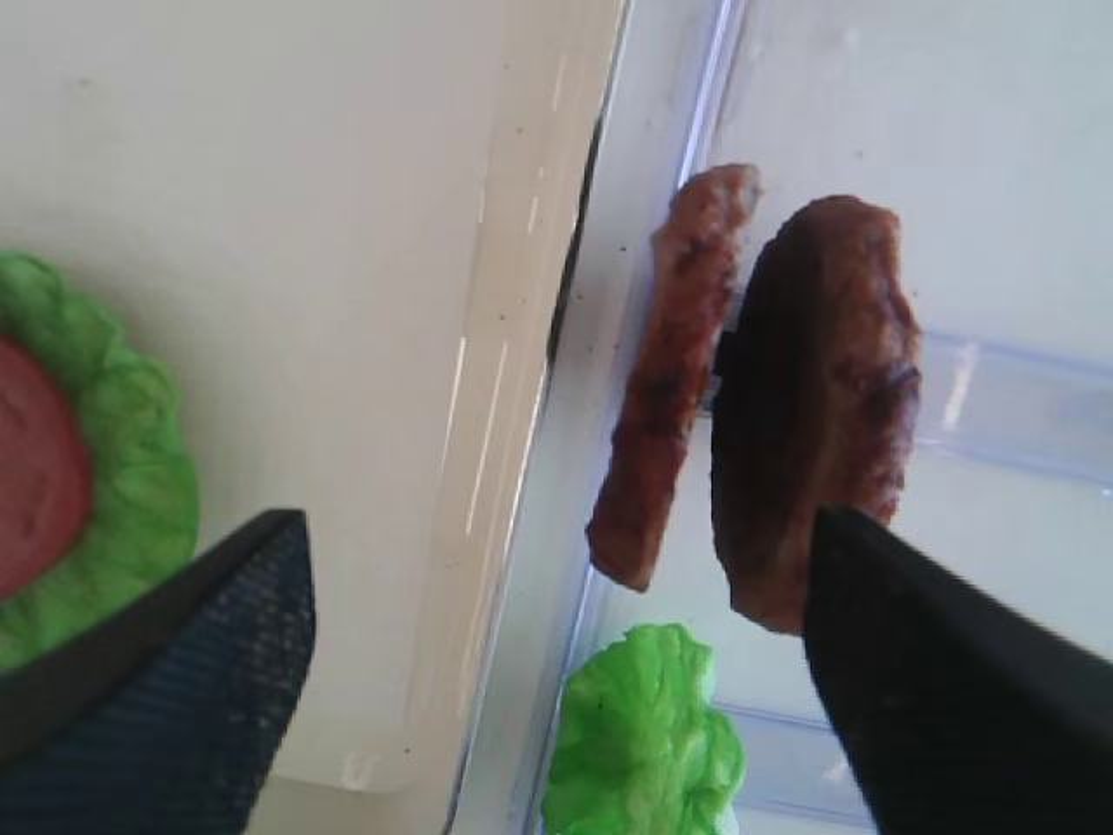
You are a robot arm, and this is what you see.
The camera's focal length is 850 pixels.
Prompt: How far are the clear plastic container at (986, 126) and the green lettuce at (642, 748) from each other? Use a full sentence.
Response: A straight line from the clear plastic container at (986, 126) to the green lettuce at (642, 748) would be 18.9 cm long.

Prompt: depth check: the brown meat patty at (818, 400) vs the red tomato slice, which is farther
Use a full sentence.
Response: Of the brown meat patty at (818, 400) and the red tomato slice, the one sitting further away is the red tomato slice.

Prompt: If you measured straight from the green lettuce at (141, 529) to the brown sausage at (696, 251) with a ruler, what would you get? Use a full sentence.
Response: The estimated distance from the brown sausage at (696, 251) to the green lettuce at (141, 529) is 16.6 cm.

